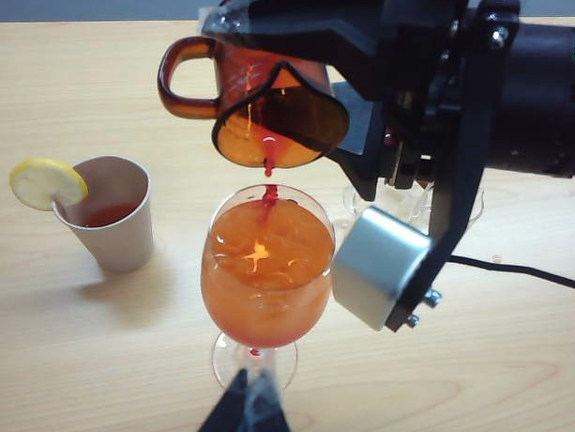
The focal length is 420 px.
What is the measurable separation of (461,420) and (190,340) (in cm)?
24.4

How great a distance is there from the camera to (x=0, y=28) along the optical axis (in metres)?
0.599

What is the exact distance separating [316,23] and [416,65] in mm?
37

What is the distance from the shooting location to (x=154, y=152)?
1.637 feet

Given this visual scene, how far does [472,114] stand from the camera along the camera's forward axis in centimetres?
14.5

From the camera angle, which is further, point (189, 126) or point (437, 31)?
point (189, 126)

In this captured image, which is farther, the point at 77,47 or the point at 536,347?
the point at 77,47

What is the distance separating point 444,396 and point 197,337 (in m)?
0.224

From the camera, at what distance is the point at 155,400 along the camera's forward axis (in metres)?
0.349

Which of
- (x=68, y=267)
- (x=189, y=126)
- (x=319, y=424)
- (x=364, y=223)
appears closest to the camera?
(x=364, y=223)

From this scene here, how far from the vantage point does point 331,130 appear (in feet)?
0.618

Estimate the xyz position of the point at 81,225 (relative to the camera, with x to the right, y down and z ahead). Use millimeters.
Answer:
(-186, 9, 389)

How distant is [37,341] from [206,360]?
14.4 cm

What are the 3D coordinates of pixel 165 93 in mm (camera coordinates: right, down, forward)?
(-50, -50, 175)

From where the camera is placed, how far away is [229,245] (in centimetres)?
22.1

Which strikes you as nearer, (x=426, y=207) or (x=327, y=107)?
(x=327, y=107)

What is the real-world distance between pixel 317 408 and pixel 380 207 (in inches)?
9.01

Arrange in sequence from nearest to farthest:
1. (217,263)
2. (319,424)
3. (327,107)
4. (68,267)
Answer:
1. (327,107)
2. (217,263)
3. (319,424)
4. (68,267)

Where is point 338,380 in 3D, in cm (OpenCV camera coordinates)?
(4.4, 14.4, 37.3)

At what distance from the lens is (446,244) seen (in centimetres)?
13.0

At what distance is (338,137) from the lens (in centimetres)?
19.2

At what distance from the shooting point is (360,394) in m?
0.368

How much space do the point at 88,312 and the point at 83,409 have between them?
3.24 inches
